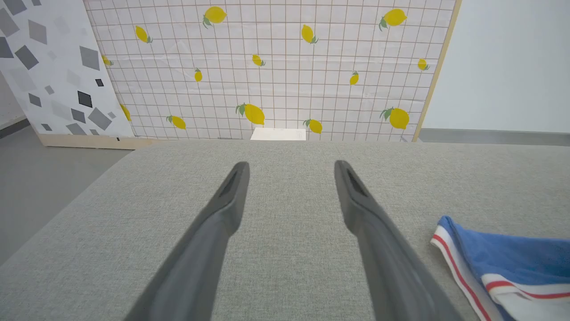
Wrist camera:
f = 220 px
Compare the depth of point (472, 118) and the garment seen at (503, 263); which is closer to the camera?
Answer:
The garment seen at (503, 263).
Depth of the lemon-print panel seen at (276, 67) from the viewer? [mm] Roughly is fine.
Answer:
802 mm.
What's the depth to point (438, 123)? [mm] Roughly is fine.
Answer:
1060 mm.
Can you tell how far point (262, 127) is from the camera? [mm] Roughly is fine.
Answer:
942 mm.
